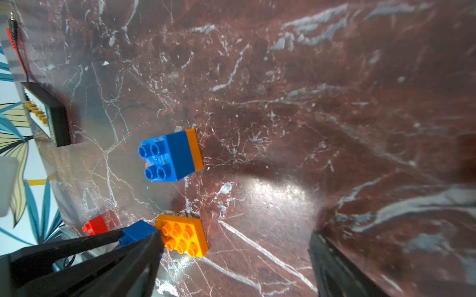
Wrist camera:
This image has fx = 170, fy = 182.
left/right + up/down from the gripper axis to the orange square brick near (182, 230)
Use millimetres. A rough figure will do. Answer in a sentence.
Aligning the claw with the orange square brick near (182, 230) in the end effector's frame takes 50 mm to the left and 51 mm down.
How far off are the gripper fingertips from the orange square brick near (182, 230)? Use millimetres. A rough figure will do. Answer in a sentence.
The orange square brick near (182, 230) lies roughly 85 mm from the fingertips.
